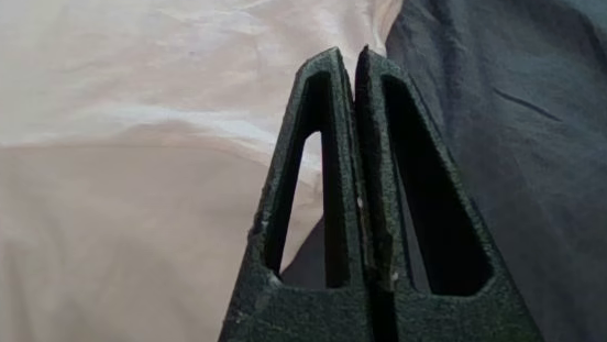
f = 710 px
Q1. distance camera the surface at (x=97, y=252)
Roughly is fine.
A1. 31 cm

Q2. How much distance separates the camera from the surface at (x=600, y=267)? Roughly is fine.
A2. 30 cm

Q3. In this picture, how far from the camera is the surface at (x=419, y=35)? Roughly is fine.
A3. 37 cm

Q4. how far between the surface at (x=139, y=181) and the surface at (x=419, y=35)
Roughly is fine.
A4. 17 cm

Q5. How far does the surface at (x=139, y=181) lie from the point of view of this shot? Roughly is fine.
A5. 31 cm

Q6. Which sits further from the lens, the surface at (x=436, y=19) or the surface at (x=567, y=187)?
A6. The surface at (x=436, y=19)

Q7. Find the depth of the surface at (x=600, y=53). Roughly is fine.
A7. 37 cm

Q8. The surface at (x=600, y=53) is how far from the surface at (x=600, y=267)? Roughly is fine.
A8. 13 cm

